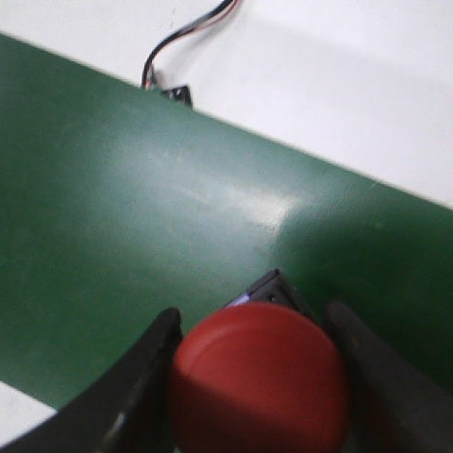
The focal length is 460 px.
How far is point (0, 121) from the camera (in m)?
0.223
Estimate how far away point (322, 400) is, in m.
0.085
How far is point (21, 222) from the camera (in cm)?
22.0
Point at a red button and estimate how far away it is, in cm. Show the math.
Position in the image: (259, 384)
Edge pixels: (170, 377), (346, 377)
Size in the image = 346 - 170 = 176 px
True size ≈ 3.4 cm
Distance = focal length · true size / size in the image = 460 · 3.4 / 176 = 8.9 cm
